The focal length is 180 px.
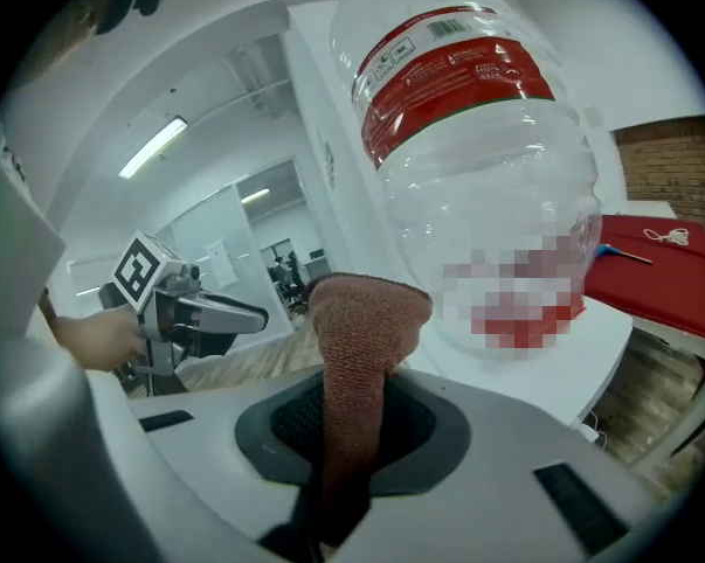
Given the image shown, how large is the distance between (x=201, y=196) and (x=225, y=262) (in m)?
1.02

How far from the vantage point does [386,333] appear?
0.247 ft

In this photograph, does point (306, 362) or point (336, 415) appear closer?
point (336, 415)

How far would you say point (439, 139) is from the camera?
0.10 m

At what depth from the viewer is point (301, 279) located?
141.95 inches

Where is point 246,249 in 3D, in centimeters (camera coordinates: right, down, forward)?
(-149.9, -44.6, 223.6)

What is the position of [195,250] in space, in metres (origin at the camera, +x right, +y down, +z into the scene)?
(-2.325, -0.445, 2.084)

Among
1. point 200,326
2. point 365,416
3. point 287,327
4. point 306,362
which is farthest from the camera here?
point 287,327

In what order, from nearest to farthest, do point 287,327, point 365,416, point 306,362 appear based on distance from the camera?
point 365,416, point 306,362, point 287,327

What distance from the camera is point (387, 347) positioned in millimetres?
74

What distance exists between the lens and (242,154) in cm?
188.1

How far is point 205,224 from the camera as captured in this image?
6.710 ft

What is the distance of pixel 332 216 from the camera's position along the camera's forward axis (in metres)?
2.19

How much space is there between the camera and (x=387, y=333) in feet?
0.25

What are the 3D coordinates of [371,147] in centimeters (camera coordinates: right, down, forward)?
(2.1, -15.5, 17.3)

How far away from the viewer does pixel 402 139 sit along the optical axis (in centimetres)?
12.4

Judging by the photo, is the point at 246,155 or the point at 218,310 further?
the point at 246,155

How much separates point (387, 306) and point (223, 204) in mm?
2909

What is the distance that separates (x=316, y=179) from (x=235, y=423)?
8.351 feet

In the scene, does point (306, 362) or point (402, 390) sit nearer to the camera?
point (402, 390)

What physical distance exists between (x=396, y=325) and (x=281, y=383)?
6.0 cm

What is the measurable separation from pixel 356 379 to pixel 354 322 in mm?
24

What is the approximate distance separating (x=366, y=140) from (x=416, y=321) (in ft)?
0.69
